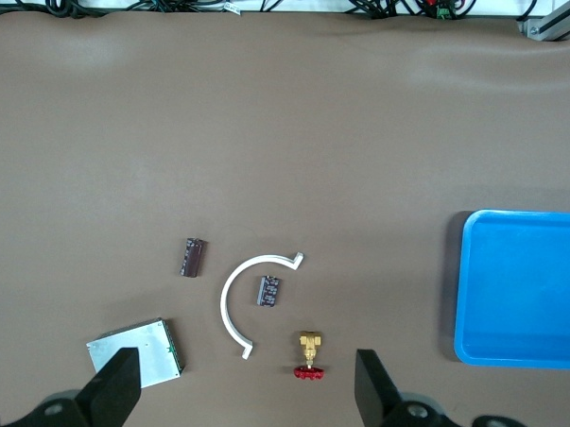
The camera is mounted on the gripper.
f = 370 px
* **lateral correction for the dark brown electrolytic capacitor @ column 195, row 245:** left
* **the dark brown electrolytic capacitor @ column 195, row 245 z distance from camera:** 595 mm
* **in-hand camera vertical offset from the gripper's centerline to the dark brown electrolytic capacitor @ column 195, row 245:** 1 mm up
